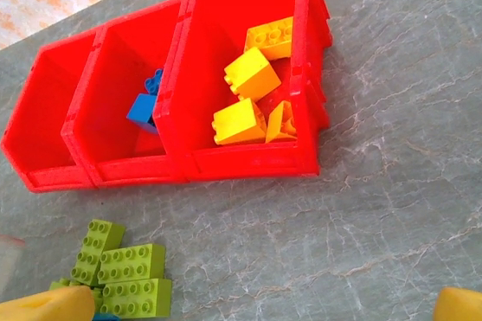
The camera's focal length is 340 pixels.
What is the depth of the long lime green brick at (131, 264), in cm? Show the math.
Actual span ≈ 3.0 cm
Edges: (129, 248), (133, 279)
Apparent span = √((133 - 129)² + (279 - 248)²) = 31 px
Depth = focal length · actual span / apparent span = 340 · 3.0 / 31 = 32.9 cm
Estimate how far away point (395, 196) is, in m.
0.251
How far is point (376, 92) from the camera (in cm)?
28.8
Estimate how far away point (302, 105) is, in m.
0.229
